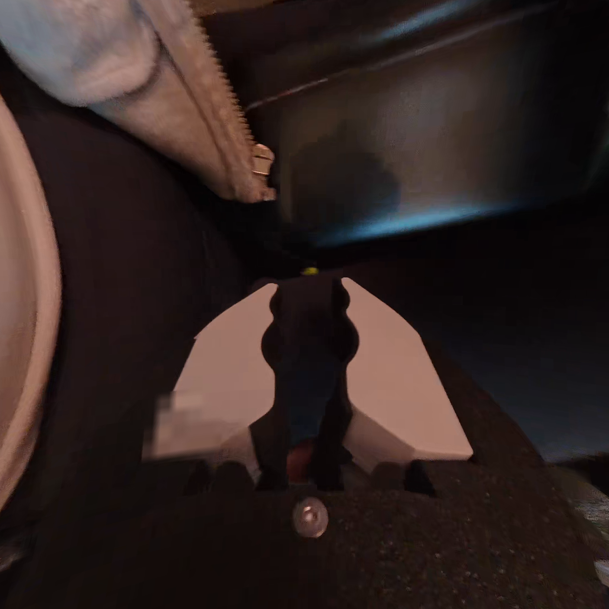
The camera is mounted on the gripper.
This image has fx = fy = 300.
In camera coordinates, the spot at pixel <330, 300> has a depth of 164 mm.
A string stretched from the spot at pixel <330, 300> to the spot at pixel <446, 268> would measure 64 mm.
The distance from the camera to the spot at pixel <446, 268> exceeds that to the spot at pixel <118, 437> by 92 mm.
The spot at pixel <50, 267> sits 118 mm from the camera.
